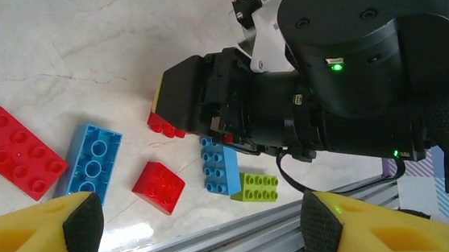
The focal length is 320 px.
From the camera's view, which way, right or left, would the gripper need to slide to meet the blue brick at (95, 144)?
Left
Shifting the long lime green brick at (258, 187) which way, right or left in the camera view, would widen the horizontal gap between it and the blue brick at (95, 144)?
Right
